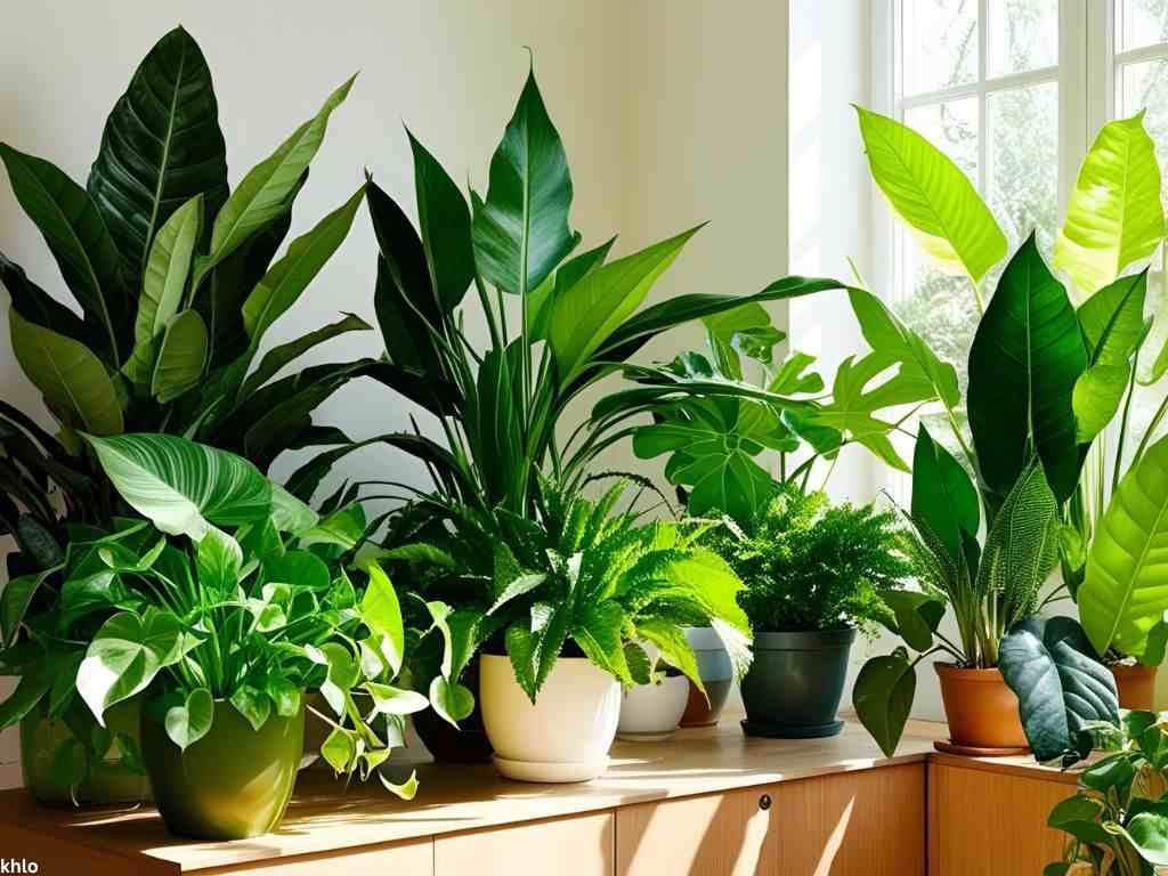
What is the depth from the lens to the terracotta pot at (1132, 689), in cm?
192.1
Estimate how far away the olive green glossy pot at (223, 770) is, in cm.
142.4
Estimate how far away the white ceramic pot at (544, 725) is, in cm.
172.2
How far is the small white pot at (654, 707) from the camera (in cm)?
211.7
